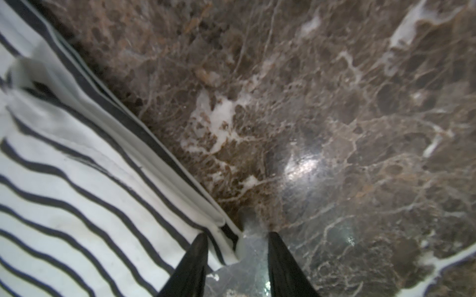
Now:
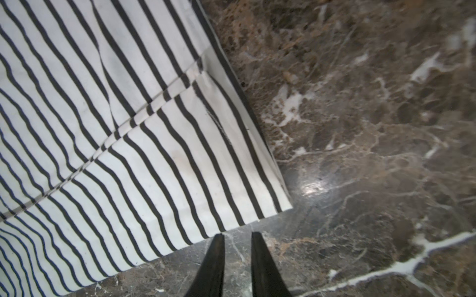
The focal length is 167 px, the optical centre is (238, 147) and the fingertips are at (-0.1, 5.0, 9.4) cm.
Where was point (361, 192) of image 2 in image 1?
[344, 219]
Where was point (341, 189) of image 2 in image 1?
[317, 220]
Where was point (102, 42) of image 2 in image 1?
out of view
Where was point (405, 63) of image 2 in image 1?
[378, 21]
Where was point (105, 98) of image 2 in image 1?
out of view
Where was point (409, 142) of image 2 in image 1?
[399, 140]
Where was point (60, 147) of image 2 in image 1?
out of view
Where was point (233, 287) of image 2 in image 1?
out of view
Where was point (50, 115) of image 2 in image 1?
out of view
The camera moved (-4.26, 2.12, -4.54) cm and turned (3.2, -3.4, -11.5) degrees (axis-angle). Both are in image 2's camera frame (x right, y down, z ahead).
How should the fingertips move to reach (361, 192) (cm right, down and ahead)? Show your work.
Match in image 1: (344, 219)
Lens distortion: small
With the camera's turn undone = (344, 219) rotated by (-3.2, 3.4, 11.5) degrees = (343, 256)
Shift in y = 256 - 192 = 64 px
Pixels from centre = 256 - 147 = 109 px
Depth = (focal length * move down - pixels from centre * move ahead) / shift = (167 * 2.12 - 109 * (-4.54)) / 64 = (354.04 - (-494.86)) / 64 = 848.9 / 64 = 13.3 cm
Right of the camera ≈ 9.8 cm
Down from the camera ≈ 3.4 cm
From the fingertips = (right, down, depth) - fingertips = (9.8, 3.4, 13.3) - (-0.1, 5.0, 9.4) = (9.9, -1.6, 3.9) cm
Between the fingers? no
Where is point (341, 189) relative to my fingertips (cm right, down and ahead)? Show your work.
Match in image 1: (317, 220)
Lens distortion: small
With the camera's turn undone = (317, 220) rotated by (-3.2, 3.4, 11.5) degrees = (314, 250)
Shift in y = 250 - 189 = 61 px
Pixels from centre = 250 - 147 = 103 px
Depth = (focal length * move down - pixels from centre * move ahead) / shift = (167 * 2.12 - 103 * (-4.54)) / 61 = (354.04 - (-467.62)) / 61 = 821.66 / 61 = 13.5 cm
Right of the camera ≈ 8.4 cm
Down from the camera ≈ 3.2 cm
From the fingertips = (right, down, depth) - fingertips = (8.4, 3.2, 13.5) - (-0.1, 5.0, 9.4) = (8.5, -1.8, 4.1) cm
Between the fingers? no
